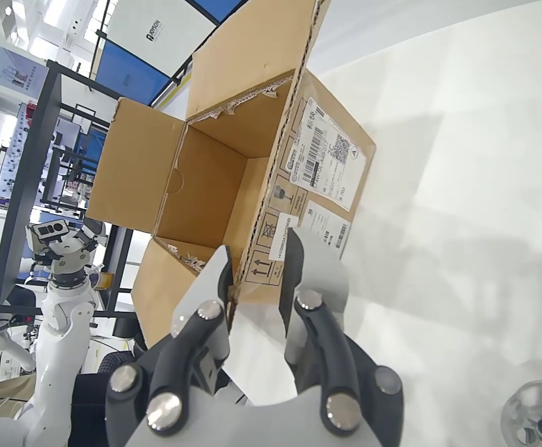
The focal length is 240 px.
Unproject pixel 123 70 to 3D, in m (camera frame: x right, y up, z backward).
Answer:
(-2.110, 2.165, -3.374)

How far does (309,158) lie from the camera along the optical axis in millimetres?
250

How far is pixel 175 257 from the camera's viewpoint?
34.5cm

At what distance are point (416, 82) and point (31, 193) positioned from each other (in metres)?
1.143

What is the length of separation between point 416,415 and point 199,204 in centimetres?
47.2

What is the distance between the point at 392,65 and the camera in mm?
342

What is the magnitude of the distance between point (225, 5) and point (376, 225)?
9.963 feet

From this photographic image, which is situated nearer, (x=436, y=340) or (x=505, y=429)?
(x=505, y=429)

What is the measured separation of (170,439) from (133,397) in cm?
1.9

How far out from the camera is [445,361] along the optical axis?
8.88 inches

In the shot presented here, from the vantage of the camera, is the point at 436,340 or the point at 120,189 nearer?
the point at 436,340

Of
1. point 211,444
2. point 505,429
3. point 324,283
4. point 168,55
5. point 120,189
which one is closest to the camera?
point 211,444

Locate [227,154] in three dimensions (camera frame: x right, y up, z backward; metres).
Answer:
(-0.098, 0.140, -0.523)

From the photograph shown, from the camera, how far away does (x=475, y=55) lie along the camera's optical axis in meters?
0.266

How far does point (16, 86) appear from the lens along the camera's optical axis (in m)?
2.948

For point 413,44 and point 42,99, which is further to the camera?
point 42,99

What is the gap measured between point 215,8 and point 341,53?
1.840 metres

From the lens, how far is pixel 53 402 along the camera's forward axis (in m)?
0.460

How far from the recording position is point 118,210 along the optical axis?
43.5cm

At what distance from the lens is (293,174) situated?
0.785 feet

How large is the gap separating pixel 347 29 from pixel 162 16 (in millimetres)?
2294

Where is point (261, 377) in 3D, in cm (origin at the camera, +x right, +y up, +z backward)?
(-1.9, -25.9, -38.5)

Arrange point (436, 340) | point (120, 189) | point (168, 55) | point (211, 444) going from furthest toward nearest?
point (168, 55) → point (120, 189) → point (436, 340) → point (211, 444)
